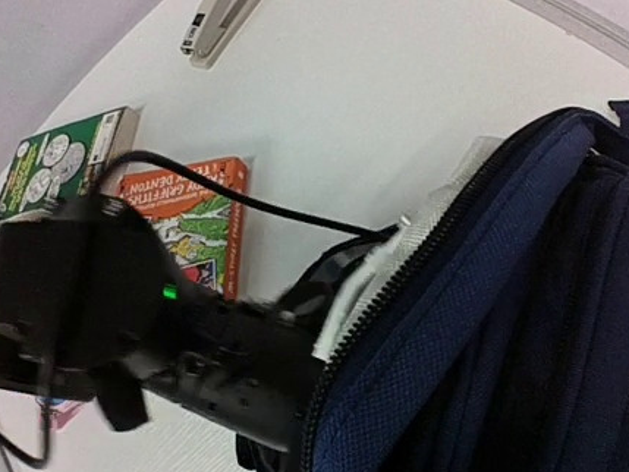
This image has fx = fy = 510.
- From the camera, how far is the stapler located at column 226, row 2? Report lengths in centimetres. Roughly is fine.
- around 52 centimetres
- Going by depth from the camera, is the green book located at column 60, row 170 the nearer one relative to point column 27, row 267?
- no
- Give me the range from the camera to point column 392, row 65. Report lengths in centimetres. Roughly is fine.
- around 45 centimetres
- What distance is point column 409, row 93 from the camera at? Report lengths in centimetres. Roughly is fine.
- around 43 centimetres
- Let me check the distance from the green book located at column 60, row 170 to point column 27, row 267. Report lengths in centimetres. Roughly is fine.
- around 45 centimetres
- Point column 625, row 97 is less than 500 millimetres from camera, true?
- yes
